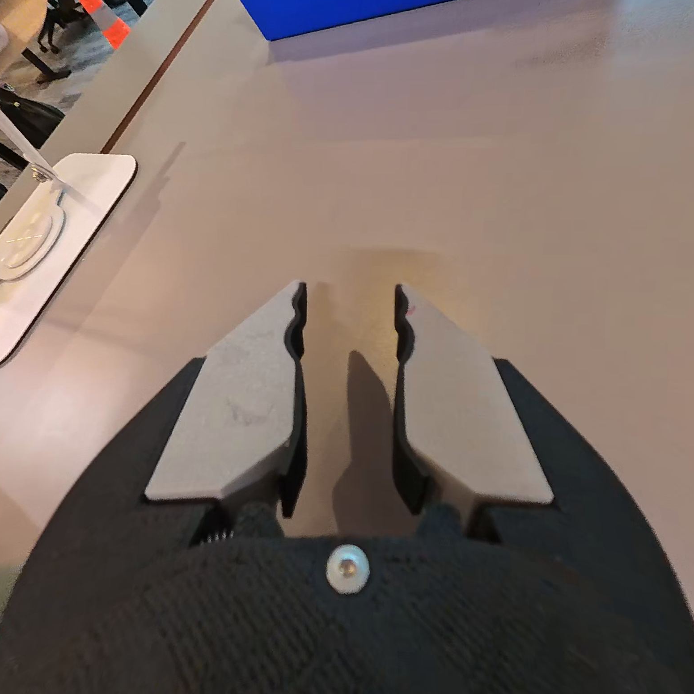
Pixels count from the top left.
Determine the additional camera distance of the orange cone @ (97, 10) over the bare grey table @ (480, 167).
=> 1111 millimeters
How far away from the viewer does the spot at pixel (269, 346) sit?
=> 98 millimeters
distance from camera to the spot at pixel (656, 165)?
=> 150 millimeters
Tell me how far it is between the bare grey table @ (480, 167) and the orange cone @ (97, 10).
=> 1935 millimeters
